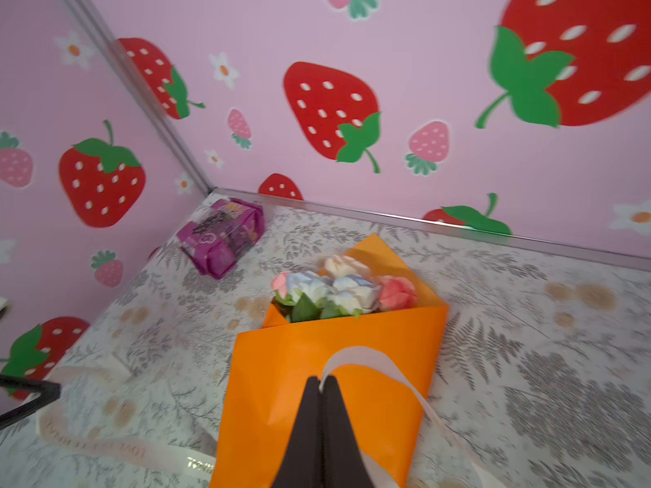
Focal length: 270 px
If you stood beside the camera facing the same way as the lens, which side is the purple snack packet at [217, 239] on, left or right?
left
Would the purple snack packet at [217, 239] be in the half of this photo touching the neighbouring image if the neighbour went on the left?
yes
